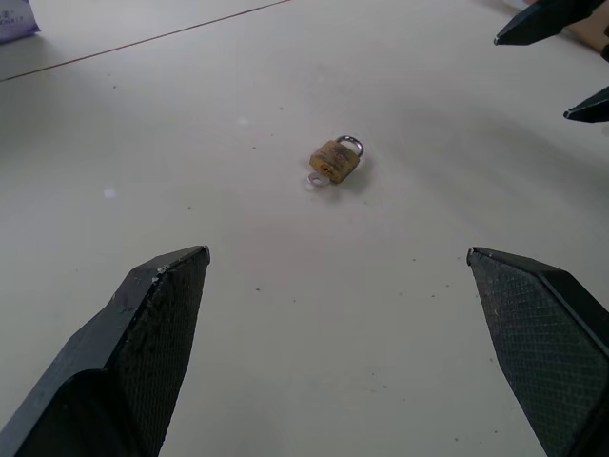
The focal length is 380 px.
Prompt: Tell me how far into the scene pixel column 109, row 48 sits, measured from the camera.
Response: 26.1 centimeters

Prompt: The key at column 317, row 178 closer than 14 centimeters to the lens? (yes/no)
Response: no

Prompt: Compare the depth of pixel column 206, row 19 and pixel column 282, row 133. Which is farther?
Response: pixel column 206, row 19

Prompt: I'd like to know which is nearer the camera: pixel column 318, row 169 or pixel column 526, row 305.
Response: pixel column 526, row 305

